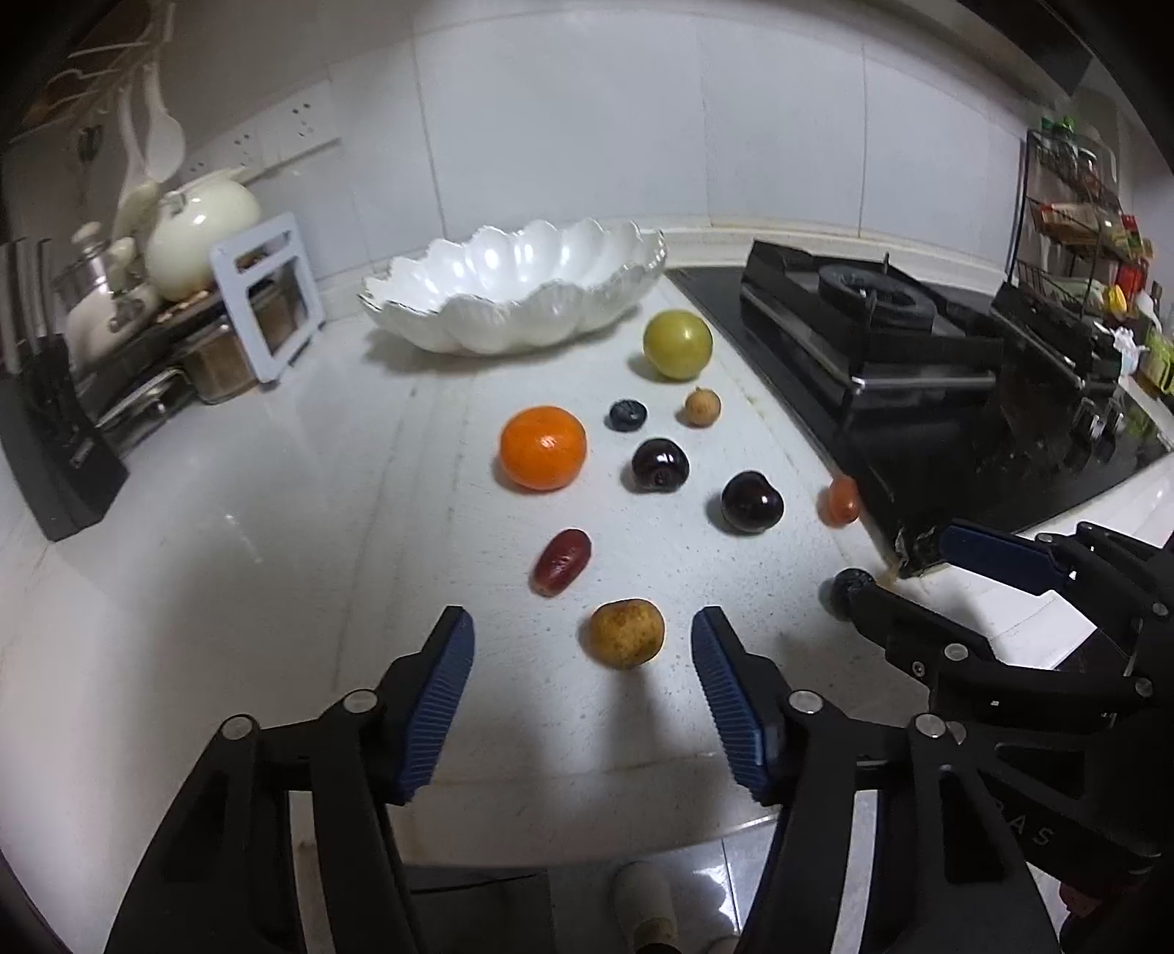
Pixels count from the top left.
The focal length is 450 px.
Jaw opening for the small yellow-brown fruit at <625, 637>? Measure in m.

0.027m

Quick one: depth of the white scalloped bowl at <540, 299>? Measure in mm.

276mm

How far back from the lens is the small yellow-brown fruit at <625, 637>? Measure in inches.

5.9in

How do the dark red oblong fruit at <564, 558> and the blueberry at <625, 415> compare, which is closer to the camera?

The dark red oblong fruit

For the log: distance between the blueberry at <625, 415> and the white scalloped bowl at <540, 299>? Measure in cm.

9.9cm

